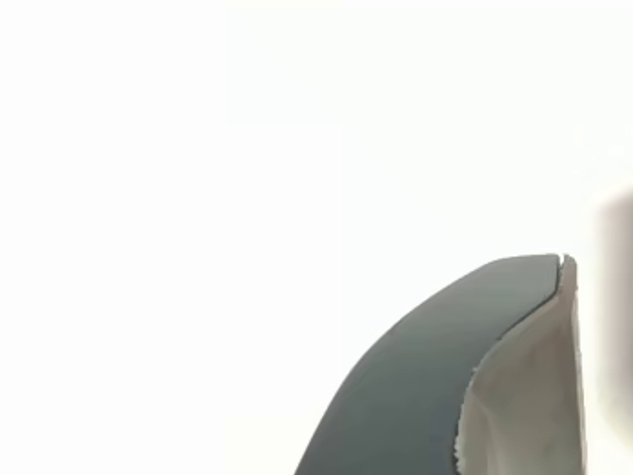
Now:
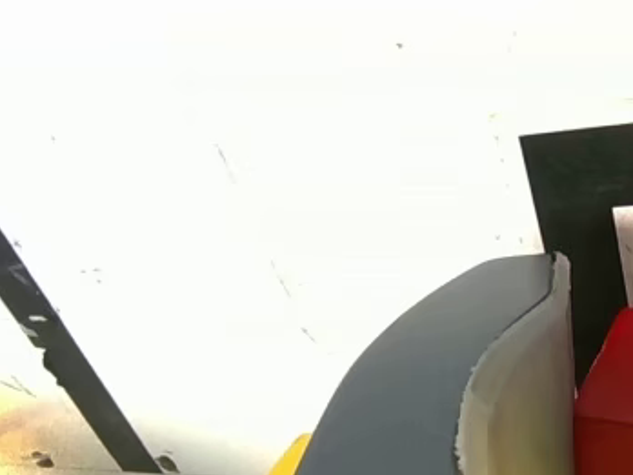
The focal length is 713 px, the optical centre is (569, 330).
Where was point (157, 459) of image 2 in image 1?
out of view
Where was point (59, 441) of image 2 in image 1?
out of view
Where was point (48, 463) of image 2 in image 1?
out of view
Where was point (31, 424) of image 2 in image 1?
out of view
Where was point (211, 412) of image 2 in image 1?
out of view
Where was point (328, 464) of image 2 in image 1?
on the gripper
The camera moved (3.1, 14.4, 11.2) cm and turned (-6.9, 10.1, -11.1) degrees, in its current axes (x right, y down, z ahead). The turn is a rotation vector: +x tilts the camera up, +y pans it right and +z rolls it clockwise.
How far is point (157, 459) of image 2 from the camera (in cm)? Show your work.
Match in image 1: out of view, so can't triangulate
Depth ≈ 25.9 cm
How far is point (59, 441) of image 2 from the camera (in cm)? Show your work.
Match in image 1: out of view, so can't triangulate
Depth ≈ 26.9 cm
